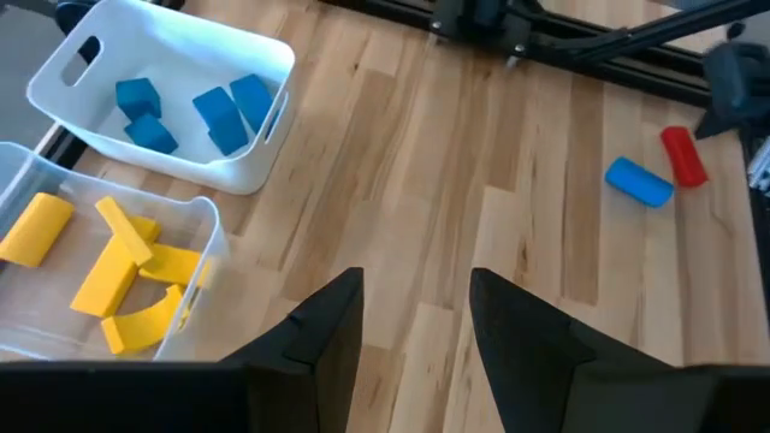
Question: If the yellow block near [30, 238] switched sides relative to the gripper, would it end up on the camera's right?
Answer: yes

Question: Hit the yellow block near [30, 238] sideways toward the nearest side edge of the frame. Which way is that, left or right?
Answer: left

